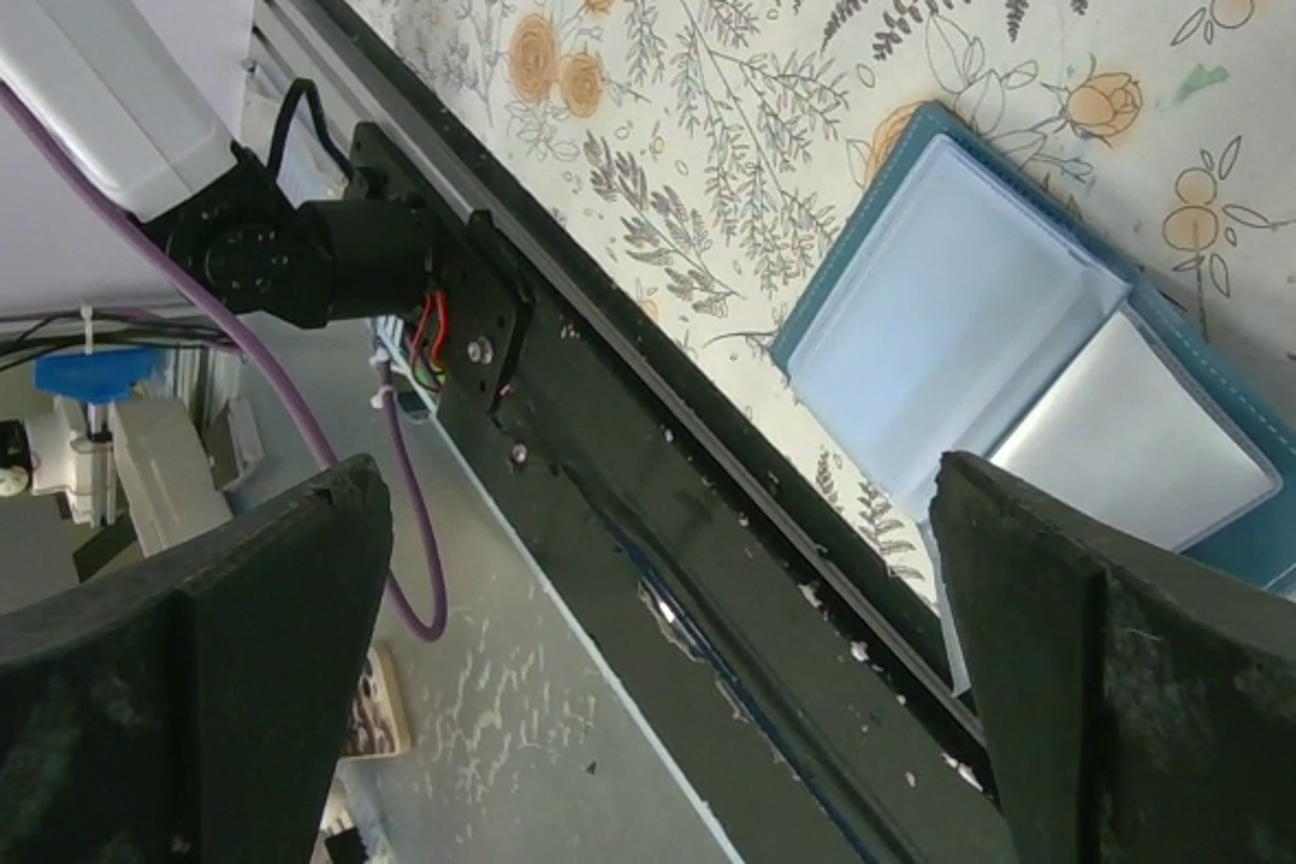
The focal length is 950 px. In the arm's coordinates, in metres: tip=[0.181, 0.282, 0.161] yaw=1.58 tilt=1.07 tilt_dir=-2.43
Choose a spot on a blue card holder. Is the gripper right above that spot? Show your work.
Blue card holder: pixel (1281, 544)
Where the gripper would land: (1091, 368)
Gap right in the image ~ 0.049 m
Gap up in the image ~ -0.031 m
Image right, in the arm's axes = (cos(yaw), sin(yaw)) = (cos(1.58), sin(1.58)) = (-0.009, 1.000)
Image up, in the arm's axes = (-sin(yaw), cos(yaw)) = (-1.000, -0.009)
Move = gap right * image right + gap up * image up = 0.049 * (-0.009, 1.000) + (-0.031) * (-1.000, -0.009) = (0.031, 0.049) m
New position = tip + move = (0.181, 0.282) + (0.031, 0.049) = (0.212, 0.331) m
Distance to move = sqrt(0.031**2 + 0.049**2) = 0.058 m
Lined up (within 0.02 m)? 0.058 >= 0.02, so no
